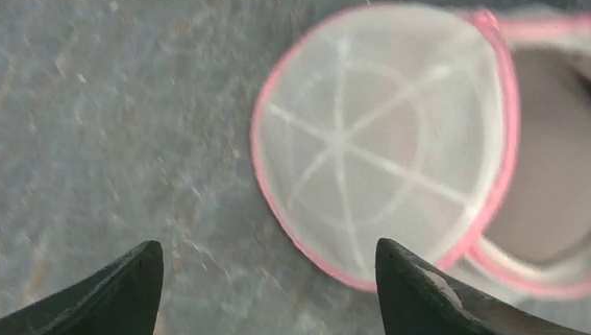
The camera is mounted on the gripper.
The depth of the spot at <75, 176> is 32.2 centimeters.
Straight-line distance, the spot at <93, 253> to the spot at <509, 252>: 26.4 centimeters.
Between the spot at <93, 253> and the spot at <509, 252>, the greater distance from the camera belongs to the spot at <93, 253>.
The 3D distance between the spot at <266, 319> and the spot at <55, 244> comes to 16.4 centimeters.
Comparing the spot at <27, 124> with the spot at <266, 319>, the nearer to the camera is the spot at <266, 319>.
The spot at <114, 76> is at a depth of 33.0 centimeters.
